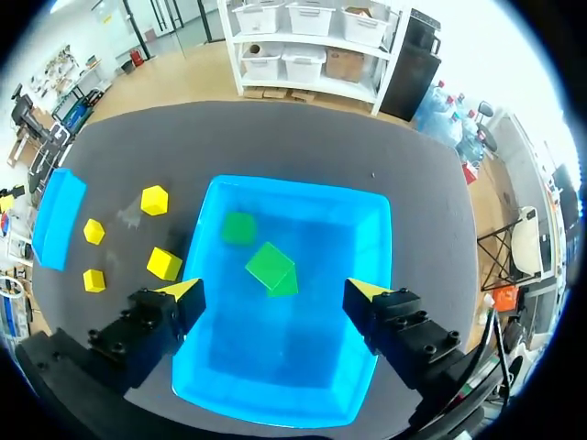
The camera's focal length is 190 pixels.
Q: I'd like to know the width of the tilted green cube @ (272, 266).
A: Roughly 3.0 cm.
Q: Find the distance between the tilted green cube @ (272, 266) and the camera.
A: Roughly 14.9 cm.
Q: Distance from the tilted green cube @ (272, 266) to the flat green cube @ (239, 227)?
A: About 7.4 cm, straight-line.
